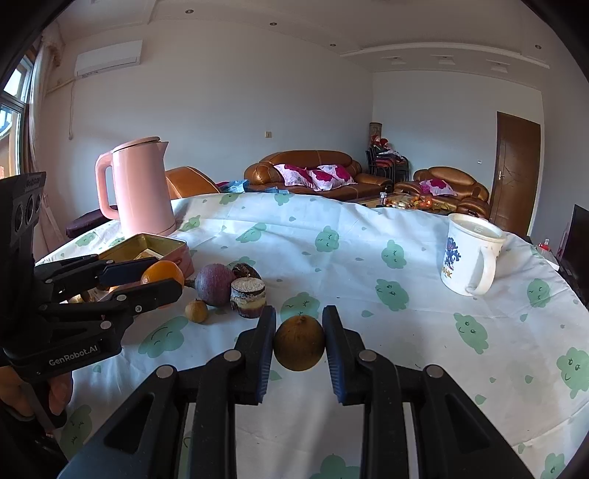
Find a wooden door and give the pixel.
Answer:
[517,169]

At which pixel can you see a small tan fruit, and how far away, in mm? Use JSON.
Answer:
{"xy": [197, 312], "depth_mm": 216}

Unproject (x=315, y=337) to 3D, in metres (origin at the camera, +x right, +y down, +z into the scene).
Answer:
(0.008, 0.039, 0.101)

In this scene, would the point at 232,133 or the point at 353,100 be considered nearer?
the point at 232,133

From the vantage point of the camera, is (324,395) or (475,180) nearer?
(324,395)

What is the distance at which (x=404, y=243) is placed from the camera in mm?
362

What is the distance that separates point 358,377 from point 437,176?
3920mm

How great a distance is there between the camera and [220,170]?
8.267 feet

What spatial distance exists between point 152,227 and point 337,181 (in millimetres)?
2691

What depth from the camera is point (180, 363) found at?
0.565 ft

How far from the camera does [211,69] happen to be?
1.891m

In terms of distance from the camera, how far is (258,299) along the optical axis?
229 millimetres

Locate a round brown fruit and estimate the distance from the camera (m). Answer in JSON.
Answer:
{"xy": [298, 342], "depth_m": 0.099}

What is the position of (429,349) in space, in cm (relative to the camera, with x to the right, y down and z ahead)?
(13.2, 9.5, 18.3)

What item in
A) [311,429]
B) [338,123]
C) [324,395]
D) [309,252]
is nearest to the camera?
[311,429]

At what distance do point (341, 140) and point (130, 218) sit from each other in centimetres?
392.6

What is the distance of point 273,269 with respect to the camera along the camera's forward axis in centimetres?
32.5

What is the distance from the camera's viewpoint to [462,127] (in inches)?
104.63

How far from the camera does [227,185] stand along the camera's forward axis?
5.188ft

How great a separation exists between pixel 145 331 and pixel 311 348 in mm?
208
